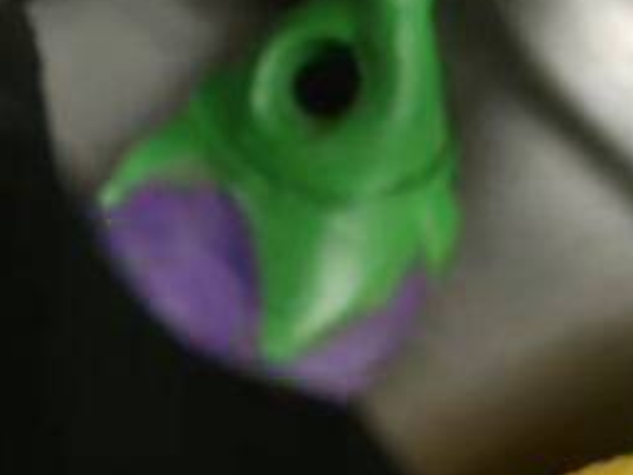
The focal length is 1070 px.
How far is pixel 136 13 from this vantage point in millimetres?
119

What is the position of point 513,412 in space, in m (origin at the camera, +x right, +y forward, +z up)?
(0.028, 0.146, -0.025)

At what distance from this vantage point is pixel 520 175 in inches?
4.93

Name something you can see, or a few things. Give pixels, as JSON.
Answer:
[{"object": "brinjal", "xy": [301, 207]}]

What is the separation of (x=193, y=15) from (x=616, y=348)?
7.0cm

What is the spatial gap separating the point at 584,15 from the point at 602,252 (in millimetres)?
31

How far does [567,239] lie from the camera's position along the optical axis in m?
0.129

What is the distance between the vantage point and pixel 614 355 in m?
0.138

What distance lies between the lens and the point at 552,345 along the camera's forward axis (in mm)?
138

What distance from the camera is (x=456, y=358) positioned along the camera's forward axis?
14.2 cm

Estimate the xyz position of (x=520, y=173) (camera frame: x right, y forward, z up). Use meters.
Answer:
(0.025, 0.125, 0.007)

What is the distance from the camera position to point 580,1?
111mm

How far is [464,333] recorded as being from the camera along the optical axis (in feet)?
0.456
